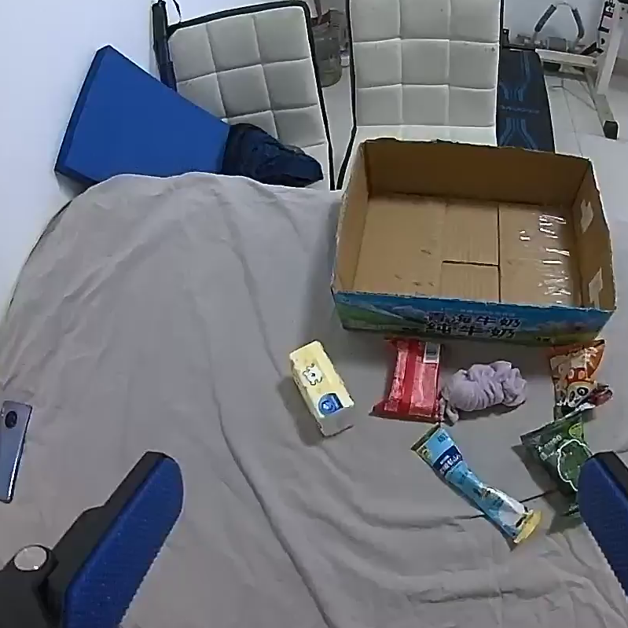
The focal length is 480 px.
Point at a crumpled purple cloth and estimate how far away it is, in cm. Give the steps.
Pixel: (482, 388)
Endpoints: (441, 392), (527, 383)
Apparent size = √((527 - 441)² + (392 - 383)²) = 86 px
Real size ≈ 10.0 cm
Distance from the camera = focal length × real size / apparent size = 480 × 10.0 / 86 = 55.8 cm
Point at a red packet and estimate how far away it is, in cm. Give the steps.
Pixel: (410, 380)
Endpoints: (406, 420), (416, 340)
Apparent size = √((416 - 406)² + (420 - 340)²) = 81 px
Real size ≈ 9.4 cm
Distance from the camera = focal length × real size / apparent size = 480 × 9.4 / 81 = 55.7 cm
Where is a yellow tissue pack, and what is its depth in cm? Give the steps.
Pixel: (323, 386)
Endpoints: (300, 347), (344, 430)
Apparent size = √((344 - 300)² + (430 - 347)²) = 94 px
Real size ≈ 10.2 cm
Distance from the camera = focal length × real size / apparent size = 480 × 10.2 / 94 = 52.1 cm
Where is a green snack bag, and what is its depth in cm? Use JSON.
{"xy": [559, 456], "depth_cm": 48.4}
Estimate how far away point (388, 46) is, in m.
1.071
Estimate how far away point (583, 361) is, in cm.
52.9
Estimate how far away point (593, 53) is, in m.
1.901
